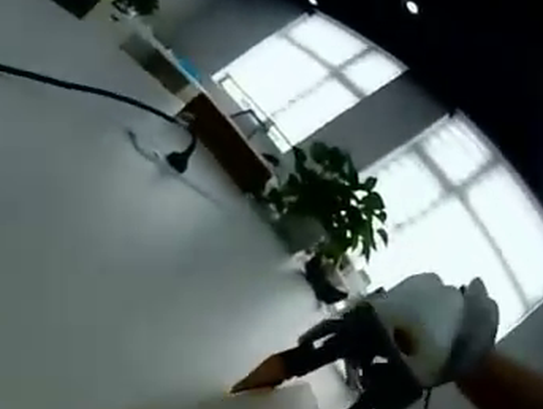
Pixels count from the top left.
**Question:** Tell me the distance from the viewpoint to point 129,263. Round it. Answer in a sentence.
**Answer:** Point 129,263 appears at a camera distance of 23 centimetres.

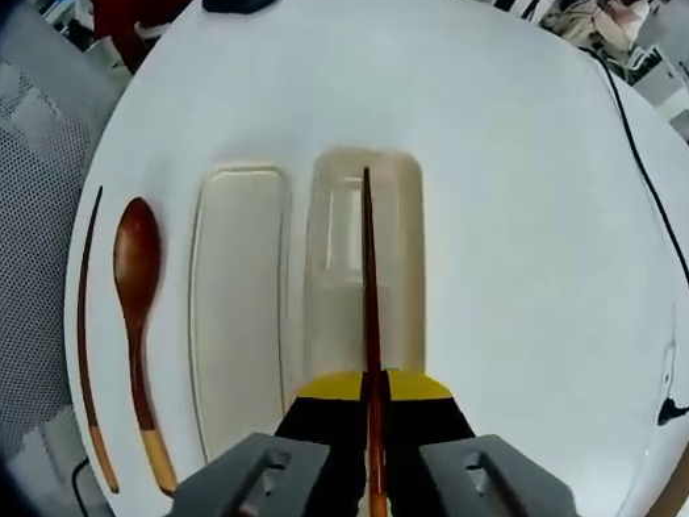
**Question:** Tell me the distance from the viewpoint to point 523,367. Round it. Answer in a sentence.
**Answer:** Point 523,367 appears at a camera distance of 13 centimetres.

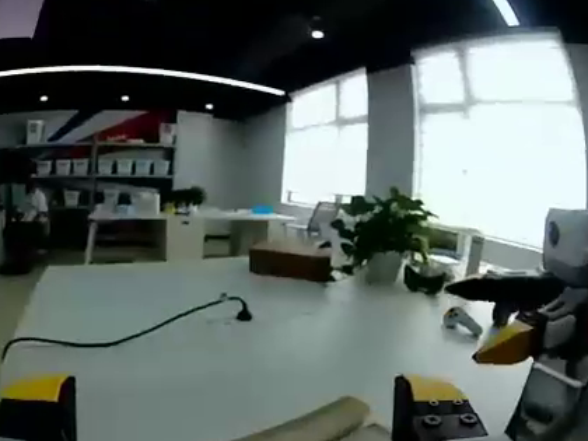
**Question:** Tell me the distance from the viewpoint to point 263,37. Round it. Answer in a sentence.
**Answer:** Point 263,37 appears at a camera distance of 353 centimetres.

